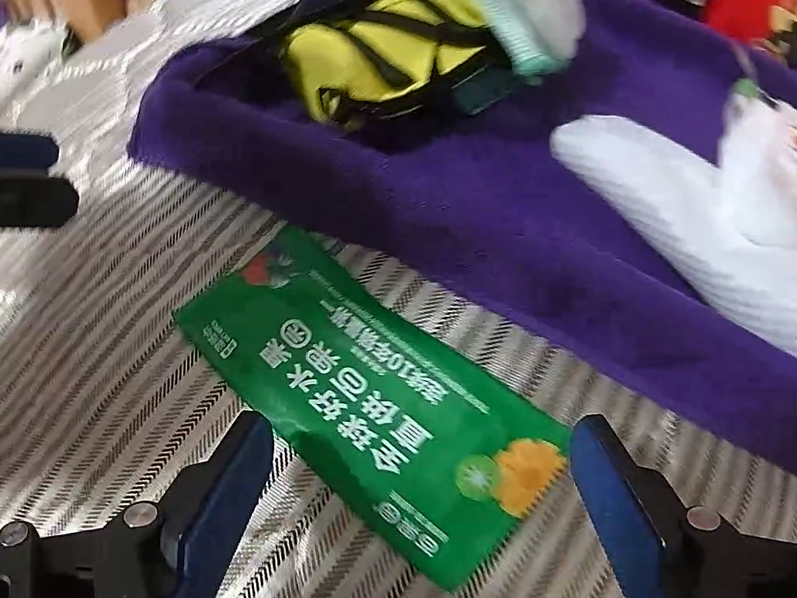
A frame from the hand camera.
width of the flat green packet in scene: 53mm
